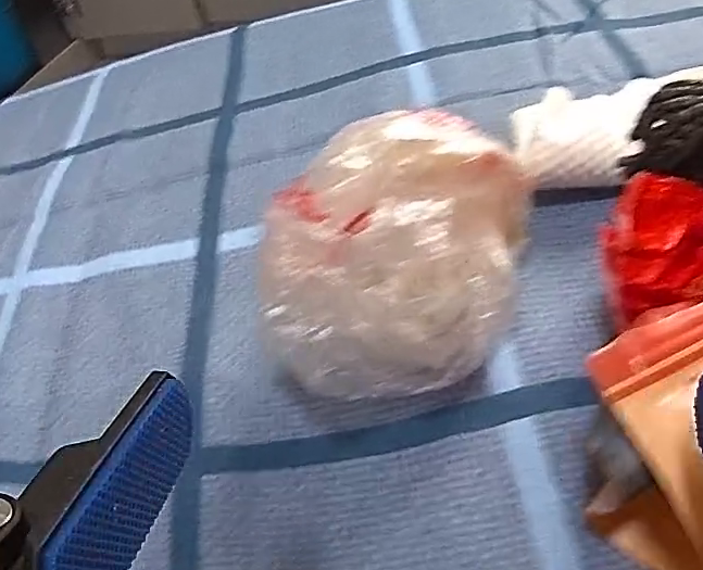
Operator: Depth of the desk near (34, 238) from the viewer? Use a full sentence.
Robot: The desk near (34, 238) lies at roughly 0.319 metres from the camera.
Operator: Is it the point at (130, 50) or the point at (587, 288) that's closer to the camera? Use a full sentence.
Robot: In this photo, of the point at (130, 50) and the point at (587, 288), the one closer to the camera is the point at (587, 288).
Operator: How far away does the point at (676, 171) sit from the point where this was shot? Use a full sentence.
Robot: The distance between the camera and the point at (676, 171) comes out to 0.186 metres.
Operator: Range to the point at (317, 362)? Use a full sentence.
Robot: The photo places the point at (317, 362) at a depth of 0.176 metres.
